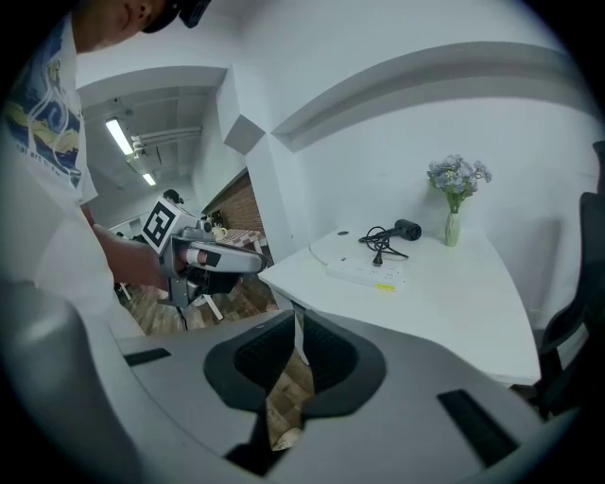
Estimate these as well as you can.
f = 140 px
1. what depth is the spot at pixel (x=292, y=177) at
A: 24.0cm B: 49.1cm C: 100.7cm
C
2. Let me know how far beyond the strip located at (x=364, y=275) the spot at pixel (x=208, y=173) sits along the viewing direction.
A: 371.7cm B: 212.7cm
B
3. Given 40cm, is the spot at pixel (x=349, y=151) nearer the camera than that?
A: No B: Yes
A
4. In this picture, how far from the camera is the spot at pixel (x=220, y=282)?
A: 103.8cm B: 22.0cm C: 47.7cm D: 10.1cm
B
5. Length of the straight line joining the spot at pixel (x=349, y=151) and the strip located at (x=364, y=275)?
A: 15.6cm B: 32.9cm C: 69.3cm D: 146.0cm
C
